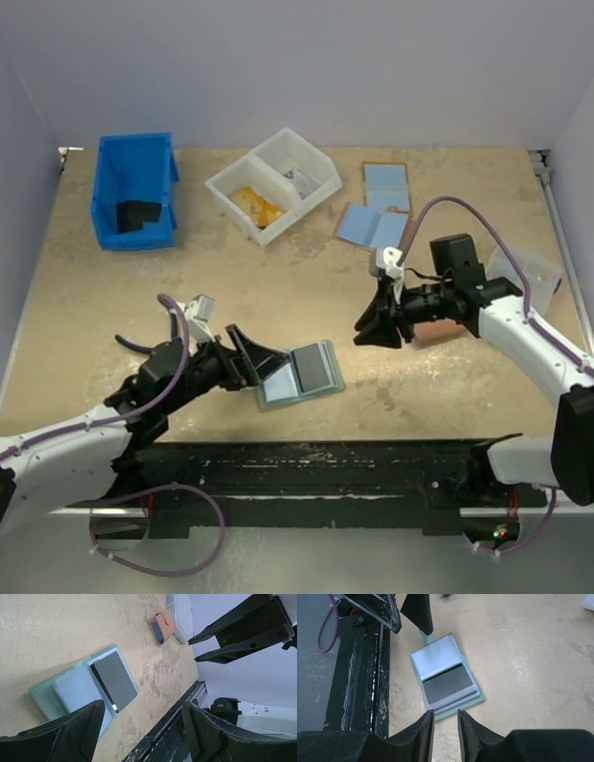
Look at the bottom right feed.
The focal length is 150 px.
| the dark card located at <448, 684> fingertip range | 0.135m |
